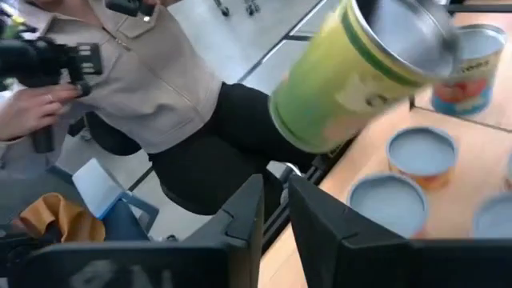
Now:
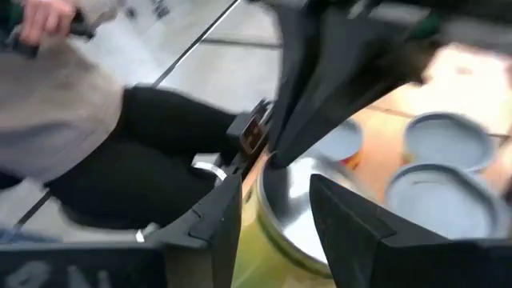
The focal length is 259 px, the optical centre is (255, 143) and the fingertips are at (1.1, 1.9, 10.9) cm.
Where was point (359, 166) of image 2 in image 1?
[448, 186]
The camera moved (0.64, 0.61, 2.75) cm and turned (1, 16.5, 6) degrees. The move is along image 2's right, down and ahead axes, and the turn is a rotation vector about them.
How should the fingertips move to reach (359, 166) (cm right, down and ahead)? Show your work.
Match in image 1: (448, 186)
Lens distortion: small
Corrected for the turn = (448, 186) rotated by (-1, -16.5, -6) degrees = (354, 170)
Shift in x = 354 - 359 = -5 px, too small to triangulate
Depth ≈ 28.3 cm
Right of the camera = (x - centre x) * depth / focal length = (359 - 255) * 28.3 / 259 = 11.4 cm
Down from the camera = (y - centre y) * depth / focal length = (166 - 143) * 28.3 / 259 = 2.5 cm
From the fingertips = (right, down, depth) - fingertips = (11.4, 2.5, 28.3) - (1.1, 1.9, 10.9) = (10.3, 0.6, 17.4) cm
Between the fingers? no
